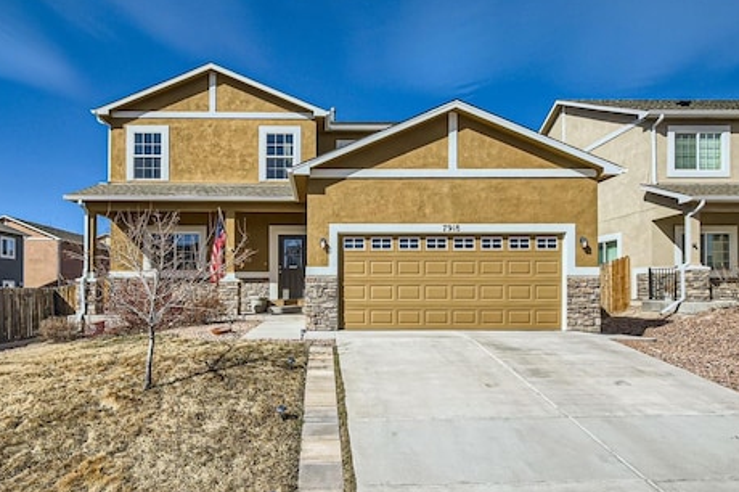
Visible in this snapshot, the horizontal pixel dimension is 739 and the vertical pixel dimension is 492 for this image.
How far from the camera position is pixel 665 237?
1771 cm

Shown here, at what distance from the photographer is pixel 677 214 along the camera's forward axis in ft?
55.5

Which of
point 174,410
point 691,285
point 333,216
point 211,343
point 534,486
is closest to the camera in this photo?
point 534,486

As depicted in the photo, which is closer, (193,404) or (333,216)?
(193,404)

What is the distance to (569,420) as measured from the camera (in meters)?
6.30

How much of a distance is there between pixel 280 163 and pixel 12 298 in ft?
30.5

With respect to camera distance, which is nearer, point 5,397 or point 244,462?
point 244,462

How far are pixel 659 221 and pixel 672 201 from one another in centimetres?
102

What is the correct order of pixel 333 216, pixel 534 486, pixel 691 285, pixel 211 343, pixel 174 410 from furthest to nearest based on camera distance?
pixel 691 285 > pixel 333 216 > pixel 211 343 > pixel 174 410 > pixel 534 486

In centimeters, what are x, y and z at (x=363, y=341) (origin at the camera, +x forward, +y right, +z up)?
(1011, -15, -203)

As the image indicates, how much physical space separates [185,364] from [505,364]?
543cm

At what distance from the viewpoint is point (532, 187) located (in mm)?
12152

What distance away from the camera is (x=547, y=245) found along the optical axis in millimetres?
12113

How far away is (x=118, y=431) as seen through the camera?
5232 millimetres

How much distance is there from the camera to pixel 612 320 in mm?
15200

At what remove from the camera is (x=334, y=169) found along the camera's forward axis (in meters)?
11.9

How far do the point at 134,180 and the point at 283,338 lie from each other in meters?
10.0

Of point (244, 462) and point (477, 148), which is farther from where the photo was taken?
point (477, 148)

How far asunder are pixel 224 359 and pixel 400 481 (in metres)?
4.17

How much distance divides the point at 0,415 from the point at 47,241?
3664 centimetres

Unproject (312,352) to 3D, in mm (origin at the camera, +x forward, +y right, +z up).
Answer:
(8919, -1098, -2018)

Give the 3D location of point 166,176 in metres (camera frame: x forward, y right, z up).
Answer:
(16.50, -7.21, 2.46)

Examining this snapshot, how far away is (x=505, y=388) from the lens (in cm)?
740
